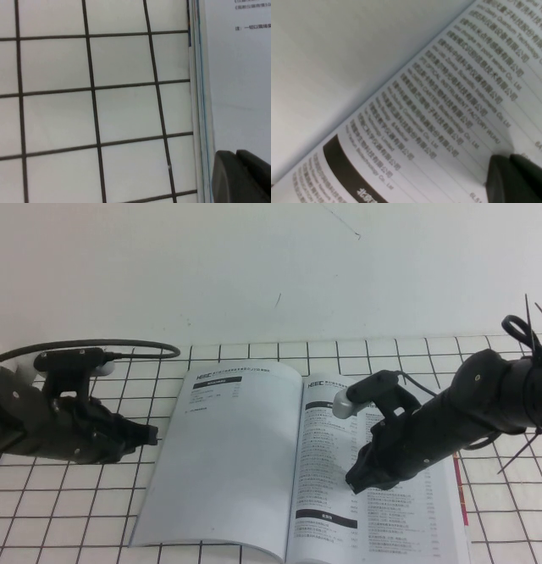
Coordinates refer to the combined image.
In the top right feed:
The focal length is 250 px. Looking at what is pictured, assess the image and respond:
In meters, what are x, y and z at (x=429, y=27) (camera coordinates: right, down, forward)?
(0.015, -0.047, 0.148)

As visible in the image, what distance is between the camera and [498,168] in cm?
10.0

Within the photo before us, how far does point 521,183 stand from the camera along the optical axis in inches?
3.49

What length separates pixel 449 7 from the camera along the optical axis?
5.75 inches

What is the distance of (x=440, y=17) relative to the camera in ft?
0.48

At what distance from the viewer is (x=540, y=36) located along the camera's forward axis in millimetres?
130

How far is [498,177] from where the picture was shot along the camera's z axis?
0.10 meters

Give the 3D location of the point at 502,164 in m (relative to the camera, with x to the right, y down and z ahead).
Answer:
(0.039, 0.022, 0.101)

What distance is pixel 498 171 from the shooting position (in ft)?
0.33

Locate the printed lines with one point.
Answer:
(449, 97)

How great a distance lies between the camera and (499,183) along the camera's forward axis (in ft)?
0.31
